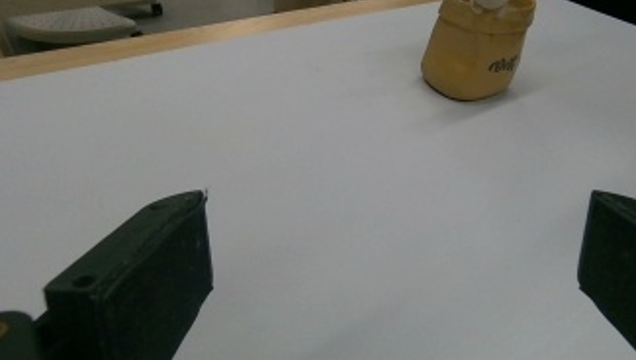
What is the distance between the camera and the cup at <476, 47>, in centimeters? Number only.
32.6
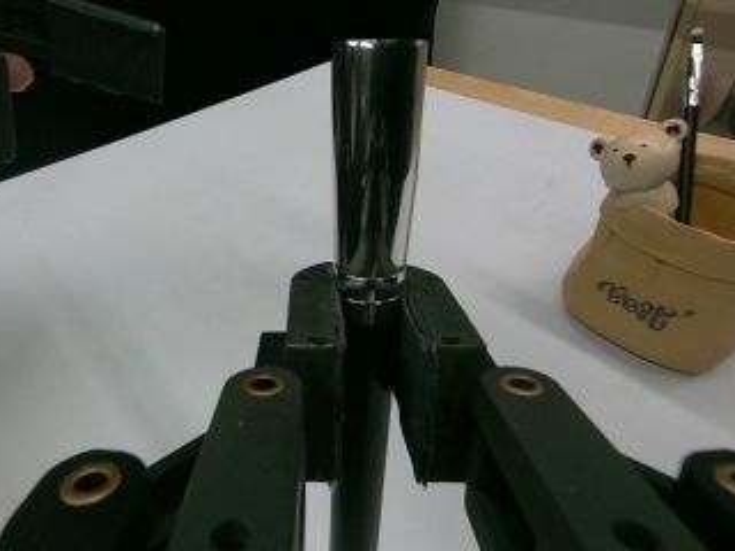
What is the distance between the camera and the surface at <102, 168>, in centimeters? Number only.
43.6
